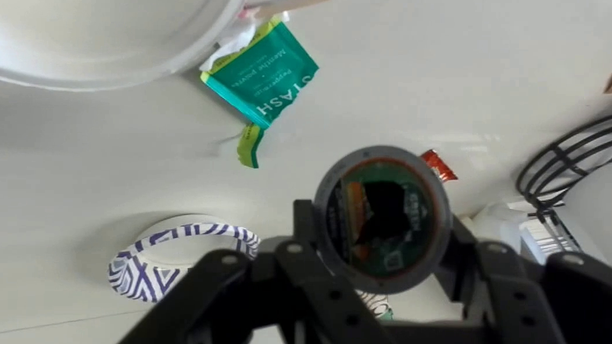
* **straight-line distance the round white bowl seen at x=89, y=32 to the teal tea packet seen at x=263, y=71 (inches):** 4.4
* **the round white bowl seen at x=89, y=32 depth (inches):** 8.1
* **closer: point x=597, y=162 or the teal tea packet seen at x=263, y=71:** teal tea packet seen at x=263, y=71
